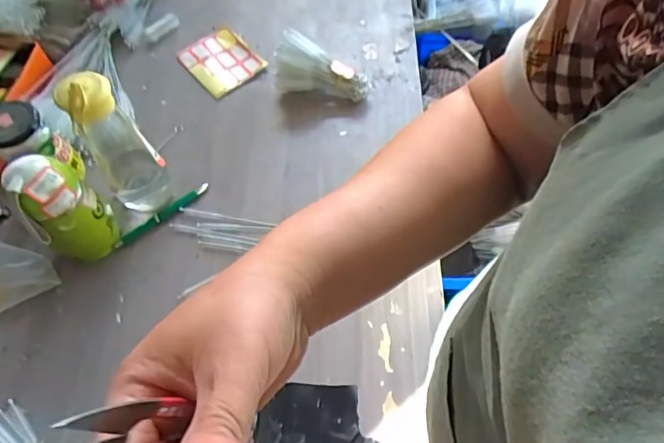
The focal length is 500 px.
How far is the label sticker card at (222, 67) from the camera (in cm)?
79.1
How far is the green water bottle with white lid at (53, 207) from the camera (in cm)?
56.1
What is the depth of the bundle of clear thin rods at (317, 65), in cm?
73.9
